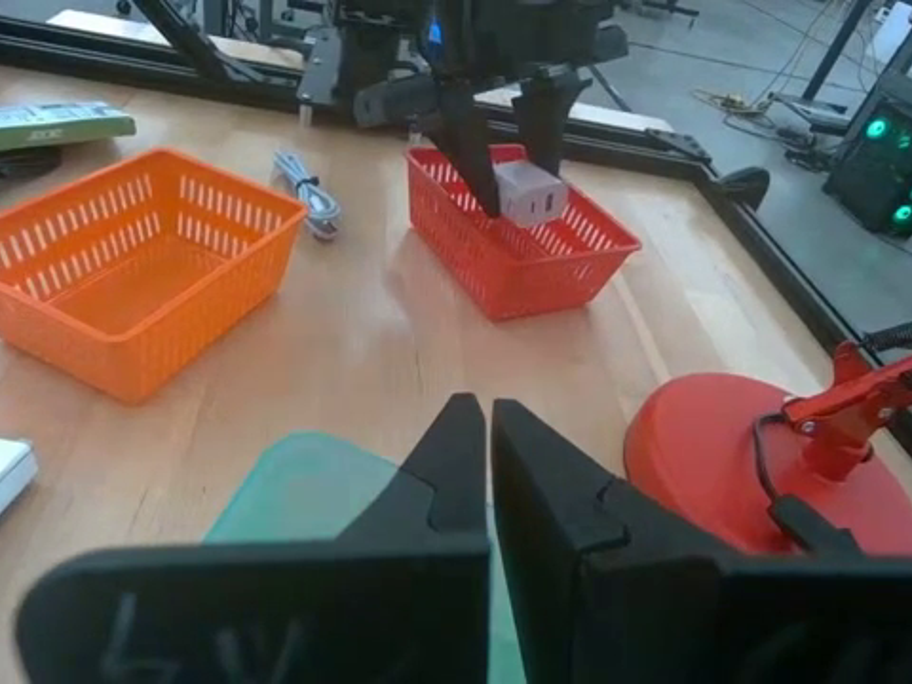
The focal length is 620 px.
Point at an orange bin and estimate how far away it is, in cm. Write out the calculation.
Location: (109, 274)
Endpoints: (9, 343), (218, 170)
Size in pixels = √((218 - 9)² + (343 - 170)²) = 271 px
Real size ≈ 15.0 cm
Distance = focal length · real size / size in pixels = 620 · 15.0 / 271 = 34.3 cm
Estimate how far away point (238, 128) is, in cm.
56.3
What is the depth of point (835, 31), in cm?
414.6
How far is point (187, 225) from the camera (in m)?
0.397
